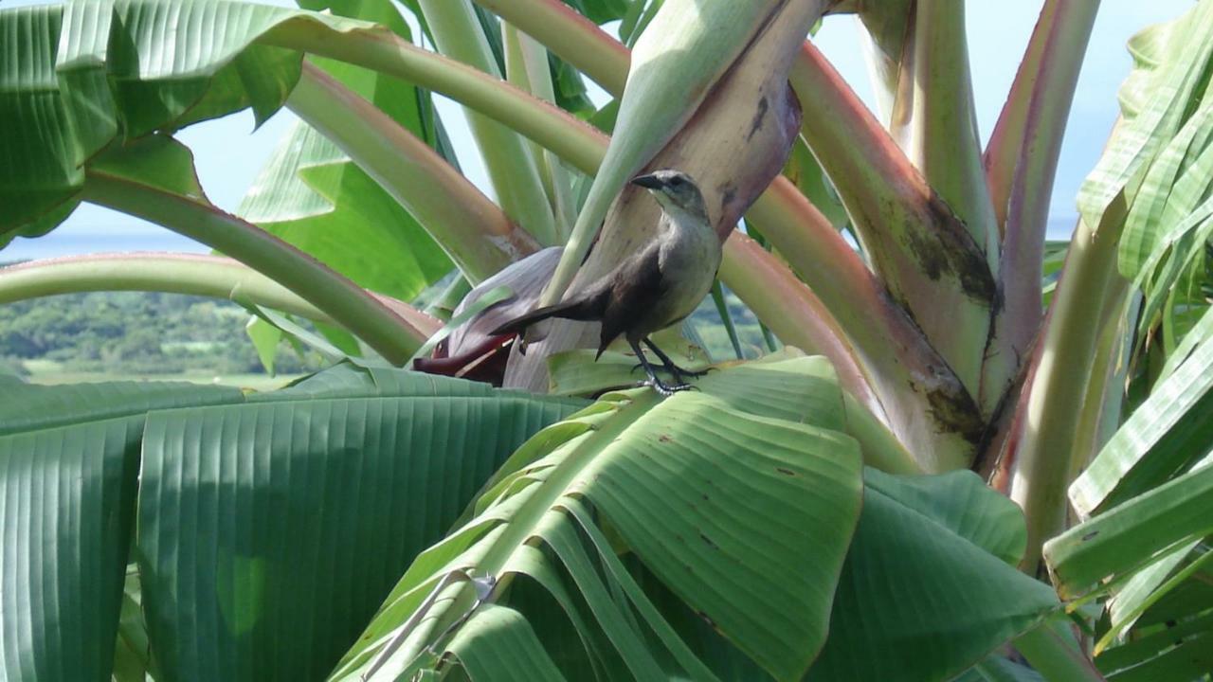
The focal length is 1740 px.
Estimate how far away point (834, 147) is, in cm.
145.8
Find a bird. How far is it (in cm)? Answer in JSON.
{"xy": [649, 280], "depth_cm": 126.8}
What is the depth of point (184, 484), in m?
1.072
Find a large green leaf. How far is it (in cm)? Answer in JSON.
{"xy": [341, 216], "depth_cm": 198.6}
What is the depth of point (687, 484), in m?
1.057
